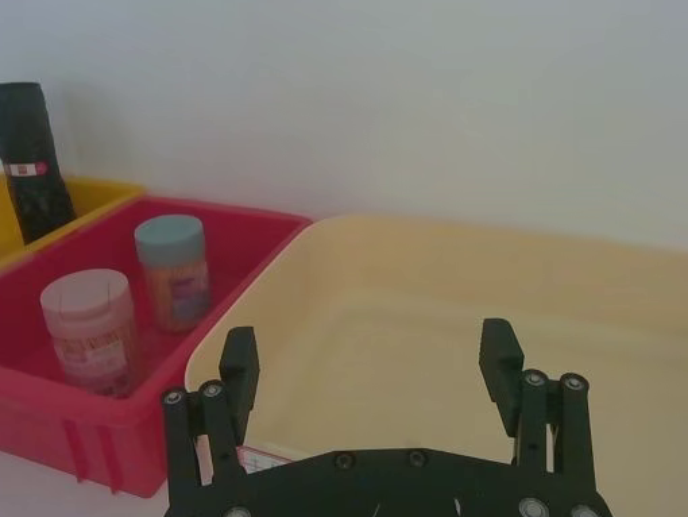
**Question:** ok so the spot at pixel column 618, row 486 and the spot at pixel column 397, row 304, which one is further away from the camera in this shot
**Answer:** The farther one is the spot at pixel column 397, row 304.

**Question:** By what amount is the spot at pixel column 599, row 80 deeper than the spot at pixel column 498, row 358? (in centimetres)
**Answer:** 18.6 cm farther.

**Question:** The spot at pixel column 274, row 510 closer than the spot at pixel column 525, row 235?
**Answer:** Yes

**Question:** Could you estimate how far the spot at pixel column 370, row 328 is from the camera? (in centimetres)
**Answer:** I'd estimate 41.5 cm.

